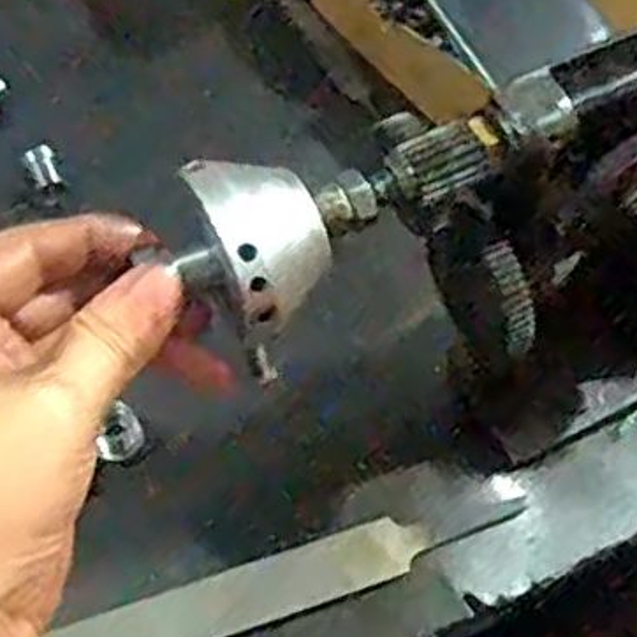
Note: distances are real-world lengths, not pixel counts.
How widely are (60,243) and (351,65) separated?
327mm

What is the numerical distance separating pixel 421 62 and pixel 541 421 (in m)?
0.188

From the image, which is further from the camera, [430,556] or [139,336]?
[430,556]

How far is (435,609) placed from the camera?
15.85 inches

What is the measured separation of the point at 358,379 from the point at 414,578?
0.085 metres

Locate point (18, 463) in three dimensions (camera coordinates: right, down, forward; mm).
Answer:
(-71, 34, 246)

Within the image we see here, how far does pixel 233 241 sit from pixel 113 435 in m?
0.185

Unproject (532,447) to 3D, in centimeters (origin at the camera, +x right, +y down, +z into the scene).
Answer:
(9.0, 5.4, 43.6)

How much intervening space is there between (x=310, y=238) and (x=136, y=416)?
0.590 ft

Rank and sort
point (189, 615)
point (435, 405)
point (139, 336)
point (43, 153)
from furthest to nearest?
point (43, 153) > point (435, 405) > point (189, 615) > point (139, 336)

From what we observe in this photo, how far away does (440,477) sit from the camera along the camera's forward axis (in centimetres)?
43.0

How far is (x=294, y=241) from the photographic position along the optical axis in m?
0.282

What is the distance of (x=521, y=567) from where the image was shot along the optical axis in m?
0.412

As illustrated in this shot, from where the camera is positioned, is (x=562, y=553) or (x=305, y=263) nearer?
(x=305, y=263)

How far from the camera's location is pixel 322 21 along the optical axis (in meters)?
0.589

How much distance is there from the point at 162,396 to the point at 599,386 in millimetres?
186

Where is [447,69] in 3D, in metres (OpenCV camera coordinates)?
(0.062, -0.120, 0.499)

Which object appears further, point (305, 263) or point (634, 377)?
point (634, 377)

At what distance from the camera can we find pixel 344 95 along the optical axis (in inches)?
22.47

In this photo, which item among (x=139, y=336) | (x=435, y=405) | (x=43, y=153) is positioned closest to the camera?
(x=139, y=336)

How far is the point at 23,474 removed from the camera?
0.245 m

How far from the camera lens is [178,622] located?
395 mm

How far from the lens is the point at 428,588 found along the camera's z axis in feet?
1.326
